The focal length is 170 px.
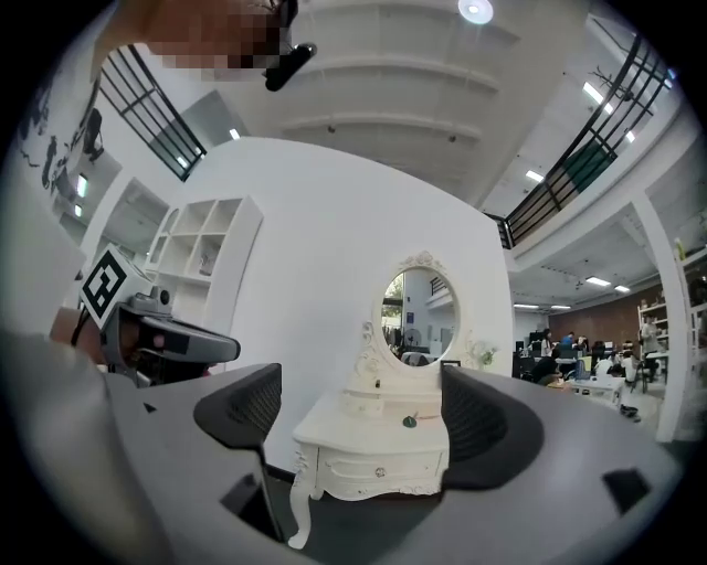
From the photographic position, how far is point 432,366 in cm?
83.4

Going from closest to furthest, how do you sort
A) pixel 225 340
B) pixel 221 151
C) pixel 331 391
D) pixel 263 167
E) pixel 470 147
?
pixel 225 340, pixel 331 391, pixel 263 167, pixel 221 151, pixel 470 147

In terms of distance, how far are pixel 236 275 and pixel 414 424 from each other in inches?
54.64

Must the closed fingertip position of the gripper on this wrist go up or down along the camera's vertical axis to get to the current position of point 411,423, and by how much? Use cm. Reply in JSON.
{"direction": "down", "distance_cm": 51.2}

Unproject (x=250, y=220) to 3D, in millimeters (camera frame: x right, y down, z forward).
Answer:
(-821, -499, 1132)

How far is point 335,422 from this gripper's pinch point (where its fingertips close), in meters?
0.65

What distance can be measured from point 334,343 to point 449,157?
5424 mm

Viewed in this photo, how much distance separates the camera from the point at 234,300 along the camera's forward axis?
1069 mm

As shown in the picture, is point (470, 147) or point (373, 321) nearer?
point (373, 321)

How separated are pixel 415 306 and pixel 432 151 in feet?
16.12

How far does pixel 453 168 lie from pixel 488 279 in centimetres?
472.8

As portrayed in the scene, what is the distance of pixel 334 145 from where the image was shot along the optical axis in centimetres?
388.8

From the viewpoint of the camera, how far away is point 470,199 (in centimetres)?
424.5

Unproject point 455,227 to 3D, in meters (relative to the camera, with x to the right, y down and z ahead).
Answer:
(0.758, -0.425, 1.120)

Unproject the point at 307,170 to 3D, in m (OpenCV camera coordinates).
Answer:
(-0.461, -1.096, 1.397)

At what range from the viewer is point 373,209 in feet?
3.94

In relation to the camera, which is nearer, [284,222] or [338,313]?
[338,313]

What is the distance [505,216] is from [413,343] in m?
5.18

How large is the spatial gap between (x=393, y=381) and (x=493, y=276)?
99.5 cm

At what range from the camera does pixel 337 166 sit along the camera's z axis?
1378mm

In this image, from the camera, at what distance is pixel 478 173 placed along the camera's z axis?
352.9cm

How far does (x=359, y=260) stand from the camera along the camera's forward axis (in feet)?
3.58

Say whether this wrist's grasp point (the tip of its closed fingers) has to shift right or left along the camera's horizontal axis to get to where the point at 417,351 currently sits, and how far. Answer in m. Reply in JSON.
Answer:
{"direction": "right", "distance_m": 0.375}

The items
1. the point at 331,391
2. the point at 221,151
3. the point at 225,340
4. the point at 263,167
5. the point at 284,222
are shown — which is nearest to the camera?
the point at 225,340

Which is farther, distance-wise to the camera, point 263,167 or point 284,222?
point 263,167

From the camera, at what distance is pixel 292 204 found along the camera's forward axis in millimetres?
1285

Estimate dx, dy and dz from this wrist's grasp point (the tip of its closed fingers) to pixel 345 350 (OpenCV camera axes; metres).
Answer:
(-0.054, 0.343, 0.847)
